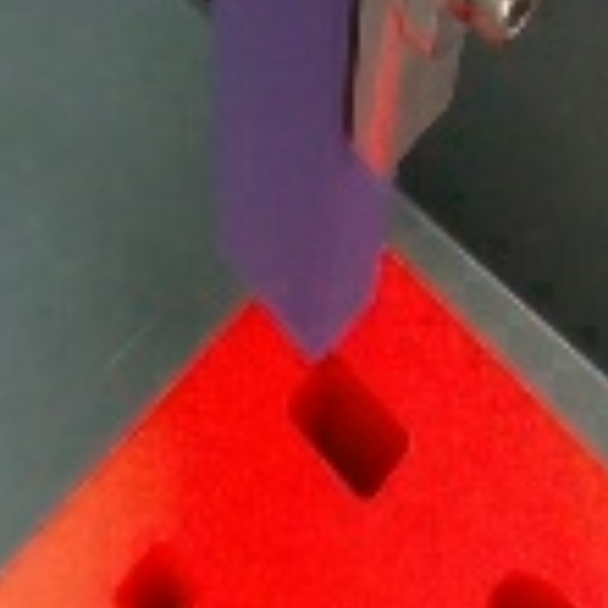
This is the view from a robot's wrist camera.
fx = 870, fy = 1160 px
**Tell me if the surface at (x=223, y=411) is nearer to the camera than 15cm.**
no

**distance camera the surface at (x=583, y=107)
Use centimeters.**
Around 31.4cm.

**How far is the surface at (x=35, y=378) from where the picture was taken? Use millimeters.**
Depth: 329mm.

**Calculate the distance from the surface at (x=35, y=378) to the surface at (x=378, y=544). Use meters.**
Just about 0.145m.

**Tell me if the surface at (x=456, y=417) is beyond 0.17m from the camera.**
yes

